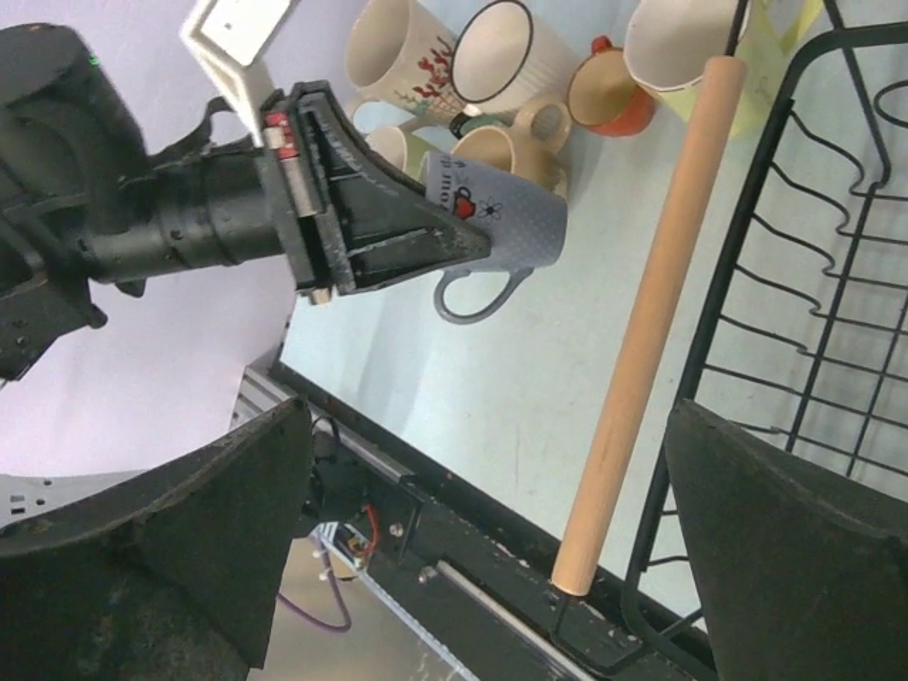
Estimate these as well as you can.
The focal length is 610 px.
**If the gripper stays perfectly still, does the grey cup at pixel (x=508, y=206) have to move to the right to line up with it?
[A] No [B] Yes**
[A]

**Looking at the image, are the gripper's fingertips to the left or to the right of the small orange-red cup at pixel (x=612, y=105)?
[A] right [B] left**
[B]

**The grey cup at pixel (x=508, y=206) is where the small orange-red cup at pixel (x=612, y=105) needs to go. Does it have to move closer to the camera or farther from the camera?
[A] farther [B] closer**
[B]

